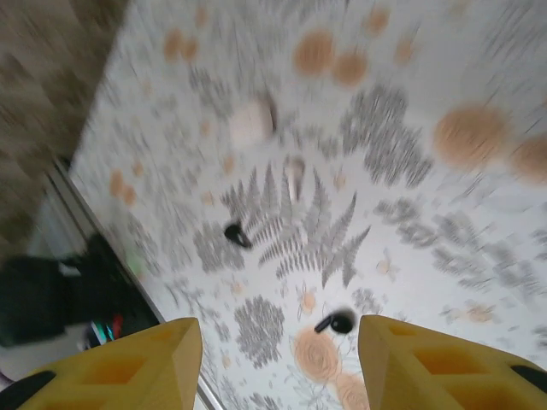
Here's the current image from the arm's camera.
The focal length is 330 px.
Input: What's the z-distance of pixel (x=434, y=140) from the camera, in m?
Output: Seen from the camera, pixel (x=434, y=140) lies at a depth of 0.225 metres.
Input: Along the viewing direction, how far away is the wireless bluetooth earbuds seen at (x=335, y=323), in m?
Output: In this image, the depth of the wireless bluetooth earbuds seen at (x=335, y=323) is roughly 0.251 metres.
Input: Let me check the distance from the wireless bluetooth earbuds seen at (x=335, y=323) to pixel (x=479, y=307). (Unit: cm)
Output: From the wireless bluetooth earbuds seen at (x=335, y=323) to pixel (x=479, y=307) it is 9.7 centimetres.
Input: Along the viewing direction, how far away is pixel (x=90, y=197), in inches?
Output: The depth of pixel (x=90, y=197) is 20.2 inches.
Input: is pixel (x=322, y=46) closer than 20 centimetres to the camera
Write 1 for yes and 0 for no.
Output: 0
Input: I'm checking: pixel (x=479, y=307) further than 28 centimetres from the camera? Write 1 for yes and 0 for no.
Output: 0
